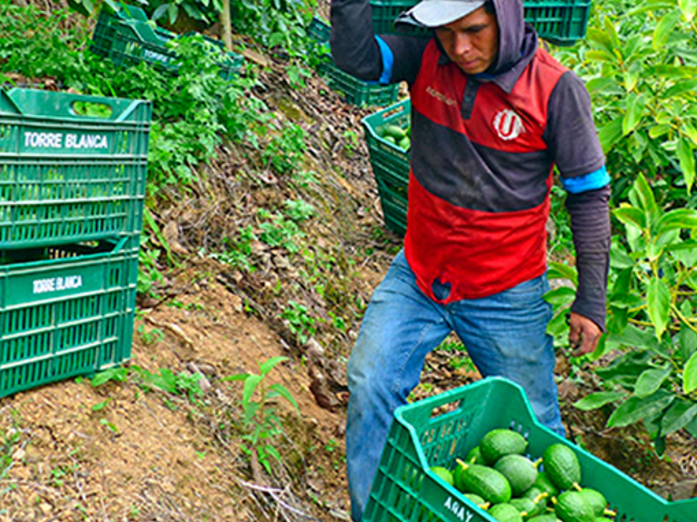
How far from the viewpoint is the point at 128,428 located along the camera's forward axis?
9.12ft

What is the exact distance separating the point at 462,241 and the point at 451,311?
0.28 meters

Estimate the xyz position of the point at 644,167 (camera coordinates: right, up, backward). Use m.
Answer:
(1.35, 0.43, -3.65)

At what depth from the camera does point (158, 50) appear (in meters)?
5.06

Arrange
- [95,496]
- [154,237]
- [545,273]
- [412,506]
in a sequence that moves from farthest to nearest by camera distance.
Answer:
[154,237] > [545,273] > [95,496] > [412,506]

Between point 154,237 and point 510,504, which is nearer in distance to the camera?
point 510,504

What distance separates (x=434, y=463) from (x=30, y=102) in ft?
5.27

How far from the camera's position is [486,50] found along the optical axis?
2597mm

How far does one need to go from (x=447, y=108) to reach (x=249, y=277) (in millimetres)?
1797

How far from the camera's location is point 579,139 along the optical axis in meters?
2.63

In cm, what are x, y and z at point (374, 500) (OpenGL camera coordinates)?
(7, -64, -221)

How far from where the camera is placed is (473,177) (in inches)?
109

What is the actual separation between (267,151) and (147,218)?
1516mm

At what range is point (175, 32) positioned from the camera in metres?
6.69

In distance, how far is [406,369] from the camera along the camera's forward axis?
2.88 meters

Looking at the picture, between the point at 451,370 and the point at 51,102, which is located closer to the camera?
the point at 51,102

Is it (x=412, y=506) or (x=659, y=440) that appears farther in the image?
(x=659, y=440)

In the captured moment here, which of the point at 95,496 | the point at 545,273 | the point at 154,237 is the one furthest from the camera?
the point at 154,237

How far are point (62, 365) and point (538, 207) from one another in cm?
171

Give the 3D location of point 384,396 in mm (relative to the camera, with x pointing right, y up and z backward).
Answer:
(120, -452, -2754)

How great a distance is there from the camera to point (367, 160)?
704 cm

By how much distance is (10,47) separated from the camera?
450cm

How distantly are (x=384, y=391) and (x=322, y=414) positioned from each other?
102cm
